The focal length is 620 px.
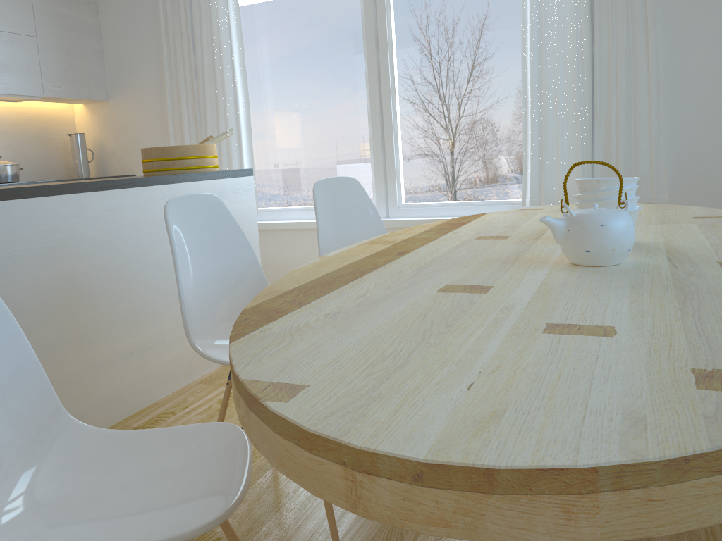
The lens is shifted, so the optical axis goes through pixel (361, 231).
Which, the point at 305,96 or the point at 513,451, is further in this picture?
the point at 305,96

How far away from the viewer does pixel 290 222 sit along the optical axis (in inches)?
174

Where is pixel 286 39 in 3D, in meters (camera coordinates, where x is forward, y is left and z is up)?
(4.40, 0.52, 1.36)

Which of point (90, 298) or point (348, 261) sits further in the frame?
point (90, 298)

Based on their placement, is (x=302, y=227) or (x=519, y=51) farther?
(x=302, y=227)

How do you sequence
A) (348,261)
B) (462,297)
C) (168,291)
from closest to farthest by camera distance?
(462,297)
(348,261)
(168,291)

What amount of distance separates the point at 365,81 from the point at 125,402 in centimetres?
260

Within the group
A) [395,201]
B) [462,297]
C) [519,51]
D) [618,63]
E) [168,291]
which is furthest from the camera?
[395,201]

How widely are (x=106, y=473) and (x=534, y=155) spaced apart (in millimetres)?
3060

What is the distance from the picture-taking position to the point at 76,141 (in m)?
4.92

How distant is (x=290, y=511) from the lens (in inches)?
69.1

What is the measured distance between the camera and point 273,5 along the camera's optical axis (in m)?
4.40

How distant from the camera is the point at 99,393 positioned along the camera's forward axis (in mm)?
2376

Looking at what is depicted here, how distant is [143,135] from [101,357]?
9.54ft

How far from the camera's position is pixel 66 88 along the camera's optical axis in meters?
4.65

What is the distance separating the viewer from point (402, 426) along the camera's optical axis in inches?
22.8

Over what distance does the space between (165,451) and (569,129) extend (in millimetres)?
2999

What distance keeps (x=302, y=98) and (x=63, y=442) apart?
3519 millimetres

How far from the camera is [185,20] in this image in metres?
4.53

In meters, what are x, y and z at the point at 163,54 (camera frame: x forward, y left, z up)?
(4.64, 1.47, 1.31)

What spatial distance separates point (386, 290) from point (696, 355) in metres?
0.56

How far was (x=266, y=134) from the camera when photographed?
180 inches

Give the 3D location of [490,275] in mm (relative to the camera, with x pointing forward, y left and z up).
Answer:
(1236, -256, -87)
